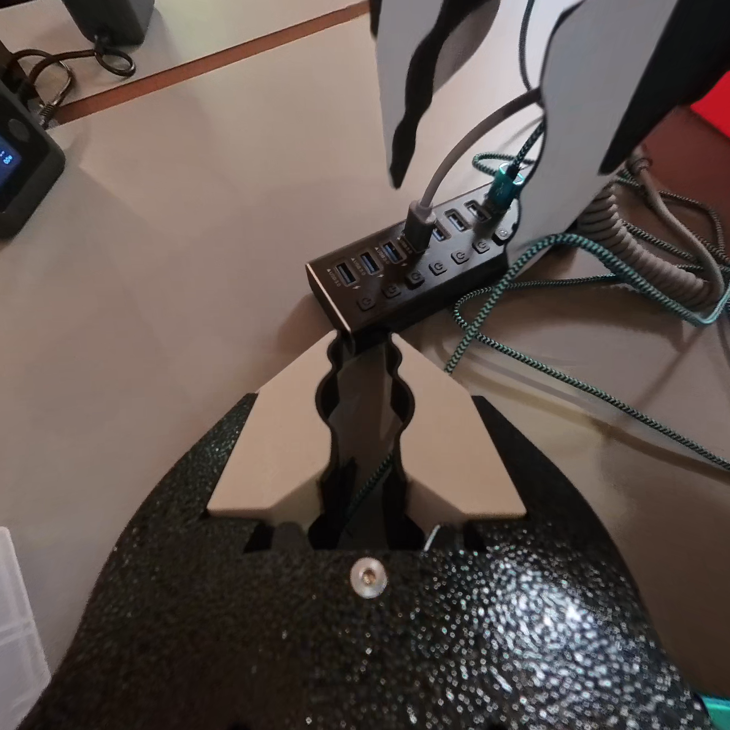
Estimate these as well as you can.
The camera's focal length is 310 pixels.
Estimate, in the real 3D scene, the distance from the lit screen located at (6,161) to the teal plug located at (503,189). [cm] Format: JSON
Answer: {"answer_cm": 27.0}
Find the depth of the surface at (705,619). [cm] Format: JSON
Answer: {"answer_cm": 12.3}
the surface at (496,392) further from lens than the surface at (102,59)
Format: JSON
Answer: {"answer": false}
How far is the surface at (102,59) located from the black USB hub located at (442,276) in cm? Format: JSON
Answer: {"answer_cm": 30.6}
Distance between the surface at (114,3) and the surface at (712,542) please
[cm] Format: JSON
Answer: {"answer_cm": 49.2}
